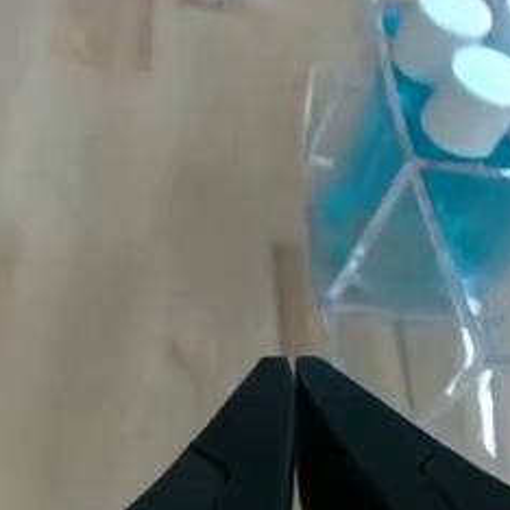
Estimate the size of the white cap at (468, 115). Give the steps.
True size ≈ 2.9 cm
Opposite edges: (447, 152), (504, 56)
Size in pixels = sqrt((504 - 447)^2 + (152 - 56)^2) = 112 px
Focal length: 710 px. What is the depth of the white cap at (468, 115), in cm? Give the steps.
Depth = focal length * true size / size in pixels = 710 * 2.9 / 112 = 18.4 cm
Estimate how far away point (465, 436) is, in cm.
23.4
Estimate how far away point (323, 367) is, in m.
0.10
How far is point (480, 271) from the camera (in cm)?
22.1
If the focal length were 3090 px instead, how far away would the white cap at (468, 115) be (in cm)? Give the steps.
Depth = focal length * true size / size in pixels = 3090 * 2.9 / 112 = 80.0 cm
